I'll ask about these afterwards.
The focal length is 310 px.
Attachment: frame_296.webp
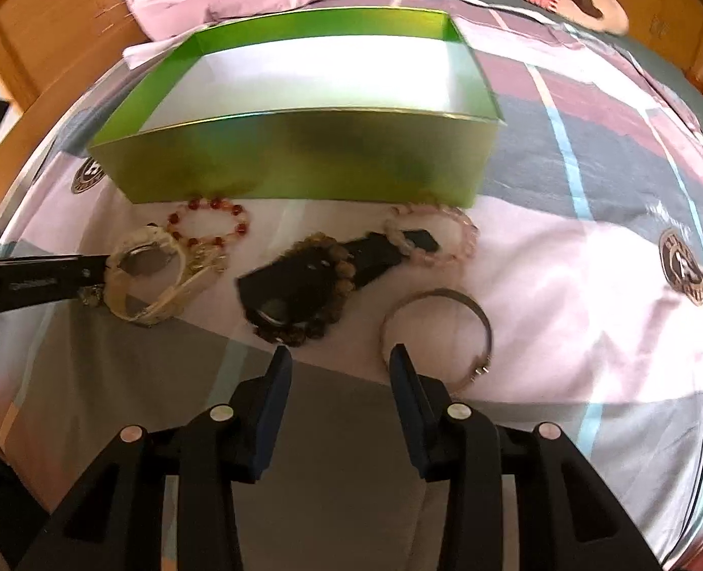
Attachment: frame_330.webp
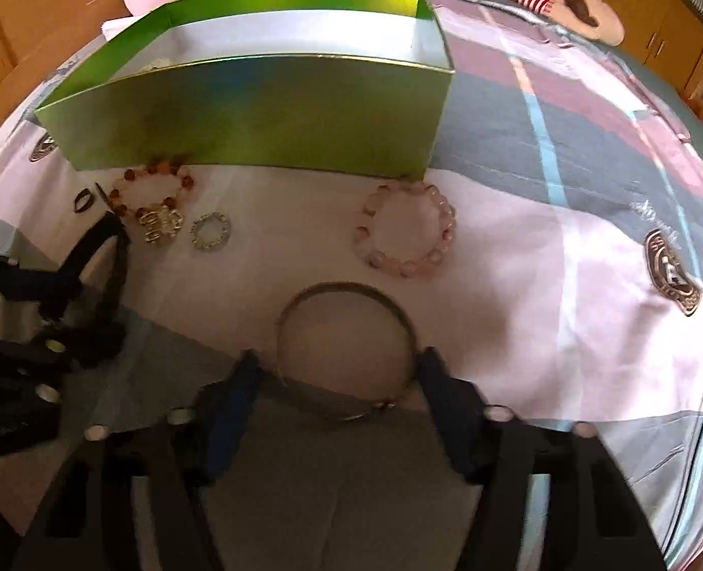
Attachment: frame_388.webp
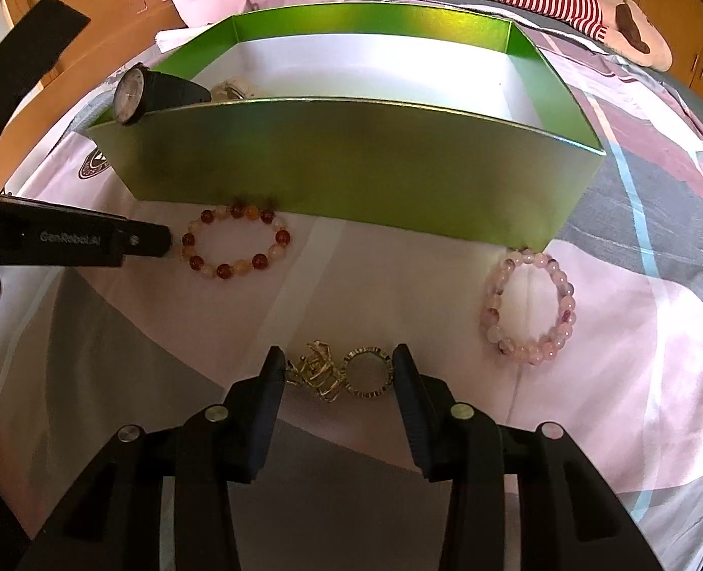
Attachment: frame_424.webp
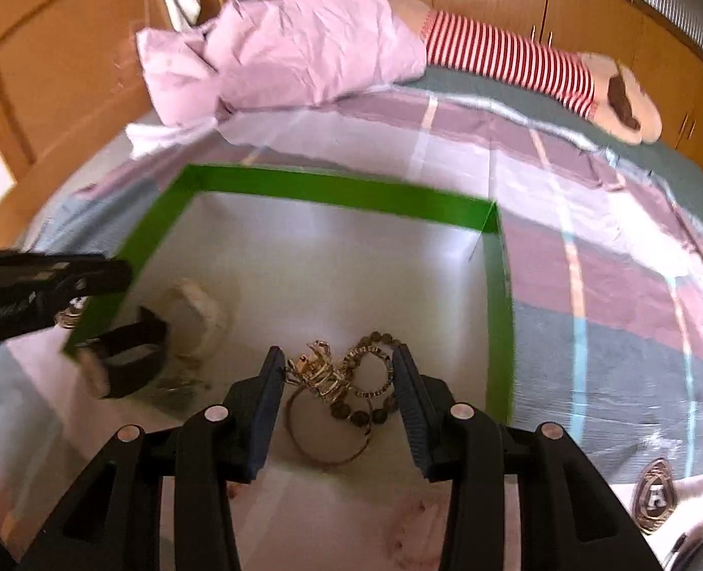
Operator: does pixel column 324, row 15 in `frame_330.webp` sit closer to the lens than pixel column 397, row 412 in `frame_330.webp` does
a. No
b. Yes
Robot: a
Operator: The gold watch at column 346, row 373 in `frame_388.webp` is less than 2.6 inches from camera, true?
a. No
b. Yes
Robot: a
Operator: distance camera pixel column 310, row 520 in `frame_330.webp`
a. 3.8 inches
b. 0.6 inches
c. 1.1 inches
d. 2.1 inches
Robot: a
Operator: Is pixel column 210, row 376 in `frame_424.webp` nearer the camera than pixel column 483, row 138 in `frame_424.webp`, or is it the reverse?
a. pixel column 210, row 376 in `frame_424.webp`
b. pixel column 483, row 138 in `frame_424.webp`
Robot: a
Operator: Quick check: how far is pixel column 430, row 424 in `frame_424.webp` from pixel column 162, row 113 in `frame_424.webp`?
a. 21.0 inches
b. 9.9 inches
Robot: a
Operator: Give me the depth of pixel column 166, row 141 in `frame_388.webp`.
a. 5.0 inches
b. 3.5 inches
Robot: a
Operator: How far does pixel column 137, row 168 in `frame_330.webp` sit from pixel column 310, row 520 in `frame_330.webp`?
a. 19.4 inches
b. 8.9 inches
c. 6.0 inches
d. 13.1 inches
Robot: b
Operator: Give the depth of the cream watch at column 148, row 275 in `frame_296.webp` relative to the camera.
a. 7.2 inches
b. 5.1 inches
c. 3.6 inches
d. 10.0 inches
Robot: a
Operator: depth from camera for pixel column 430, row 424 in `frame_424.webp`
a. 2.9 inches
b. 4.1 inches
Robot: a
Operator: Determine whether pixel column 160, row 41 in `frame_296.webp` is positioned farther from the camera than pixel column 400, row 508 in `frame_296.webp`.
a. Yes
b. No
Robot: a
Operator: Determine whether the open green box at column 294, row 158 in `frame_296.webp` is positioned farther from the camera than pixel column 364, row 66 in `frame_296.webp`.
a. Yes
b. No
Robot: b
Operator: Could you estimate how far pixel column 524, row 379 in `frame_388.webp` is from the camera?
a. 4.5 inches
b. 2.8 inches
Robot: a
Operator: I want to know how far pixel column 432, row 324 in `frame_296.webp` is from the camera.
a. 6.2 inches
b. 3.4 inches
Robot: a
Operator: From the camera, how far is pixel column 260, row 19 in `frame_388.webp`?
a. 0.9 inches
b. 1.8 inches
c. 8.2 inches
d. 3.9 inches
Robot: c
